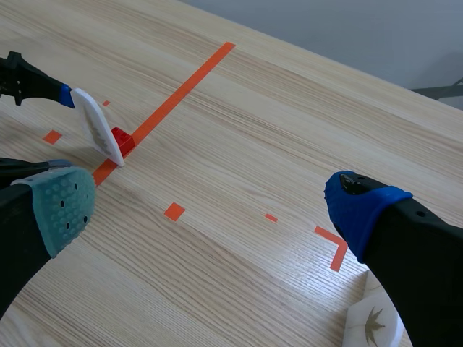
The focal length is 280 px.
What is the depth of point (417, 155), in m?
0.41
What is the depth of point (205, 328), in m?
0.29
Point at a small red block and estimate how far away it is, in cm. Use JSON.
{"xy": [124, 140], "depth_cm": 38.0}
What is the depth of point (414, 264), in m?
0.07
